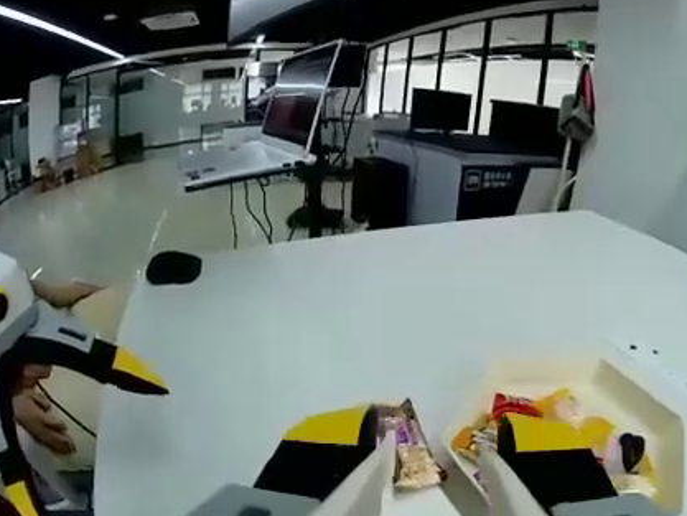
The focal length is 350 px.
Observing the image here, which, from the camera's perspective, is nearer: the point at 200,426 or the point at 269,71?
the point at 200,426

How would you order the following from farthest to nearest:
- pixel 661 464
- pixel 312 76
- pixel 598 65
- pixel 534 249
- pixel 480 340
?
1. pixel 598 65
2. pixel 312 76
3. pixel 534 249
4. pixel 480 340
5. pixel 661 464

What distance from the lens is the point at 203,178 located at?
57.2 centimetres

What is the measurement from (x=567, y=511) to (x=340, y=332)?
1.136ft

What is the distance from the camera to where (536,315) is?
40.0 cm

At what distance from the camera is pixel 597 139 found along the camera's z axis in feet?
6.06

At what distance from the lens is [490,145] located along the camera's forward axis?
7.473 ft

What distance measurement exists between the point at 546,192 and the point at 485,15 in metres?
2.59

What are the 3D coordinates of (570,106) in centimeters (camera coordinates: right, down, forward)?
(153.1, -109.6, 187.8)

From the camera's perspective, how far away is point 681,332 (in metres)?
0.32

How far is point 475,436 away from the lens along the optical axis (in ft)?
0.73

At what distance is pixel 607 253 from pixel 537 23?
342.0 centimetres

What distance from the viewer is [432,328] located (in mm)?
389

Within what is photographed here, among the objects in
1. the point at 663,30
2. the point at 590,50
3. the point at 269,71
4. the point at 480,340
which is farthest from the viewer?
the point at 269,71

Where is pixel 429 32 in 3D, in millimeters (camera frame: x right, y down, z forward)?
(1041, -3278, 4145)

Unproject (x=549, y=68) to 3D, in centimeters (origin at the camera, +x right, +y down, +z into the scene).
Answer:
(191.7, -192.4, 261.0)

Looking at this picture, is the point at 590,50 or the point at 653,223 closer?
the point at 653,223

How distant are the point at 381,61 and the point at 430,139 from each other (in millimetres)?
3509

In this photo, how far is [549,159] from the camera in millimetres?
2096

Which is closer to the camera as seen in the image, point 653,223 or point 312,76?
point 312,76

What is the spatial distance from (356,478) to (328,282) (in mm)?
423

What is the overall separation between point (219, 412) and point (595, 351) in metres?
0.41

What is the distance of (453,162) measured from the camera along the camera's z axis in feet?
6.58
